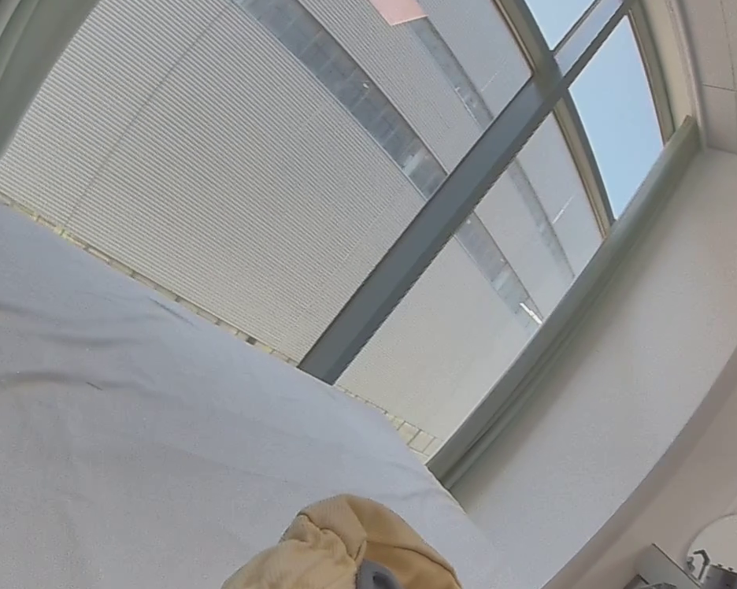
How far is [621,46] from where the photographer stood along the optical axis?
5.969 ft

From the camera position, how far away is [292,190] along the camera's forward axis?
1.339m

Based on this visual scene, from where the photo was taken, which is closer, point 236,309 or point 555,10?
point 236,309

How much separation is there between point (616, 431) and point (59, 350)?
2.169 m

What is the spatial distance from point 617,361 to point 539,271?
620 mm

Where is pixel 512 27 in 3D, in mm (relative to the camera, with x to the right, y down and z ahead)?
(601, -1120, 1526)

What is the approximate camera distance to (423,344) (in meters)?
1.787

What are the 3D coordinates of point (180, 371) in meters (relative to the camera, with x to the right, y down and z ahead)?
(-0.373, 0.146, 0.751)

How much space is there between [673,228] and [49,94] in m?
2.840

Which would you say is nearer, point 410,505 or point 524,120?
point 410,505

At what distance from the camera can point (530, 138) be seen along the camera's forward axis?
1697 mm

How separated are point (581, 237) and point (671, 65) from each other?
121.9 centimetres

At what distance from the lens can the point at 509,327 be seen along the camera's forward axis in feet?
6.832

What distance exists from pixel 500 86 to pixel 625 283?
126.4 centimetres

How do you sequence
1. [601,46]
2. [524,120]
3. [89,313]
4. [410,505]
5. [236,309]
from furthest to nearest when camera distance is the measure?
1. [601,46]
2. [524,120]
3. [236,309]
4. [410,505]
5. [89,313]

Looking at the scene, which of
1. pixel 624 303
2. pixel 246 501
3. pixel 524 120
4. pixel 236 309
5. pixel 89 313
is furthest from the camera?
pixel 624 303

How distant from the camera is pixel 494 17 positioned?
58.29 inches

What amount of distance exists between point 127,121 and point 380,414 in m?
1.422

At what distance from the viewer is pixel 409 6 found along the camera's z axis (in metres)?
1.289

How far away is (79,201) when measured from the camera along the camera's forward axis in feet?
3.189

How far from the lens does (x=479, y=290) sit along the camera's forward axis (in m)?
1.855

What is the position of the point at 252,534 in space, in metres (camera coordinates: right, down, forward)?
(-0.153, 0.317, 0.470)

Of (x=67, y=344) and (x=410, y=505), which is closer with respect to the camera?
(x=67, y=344)
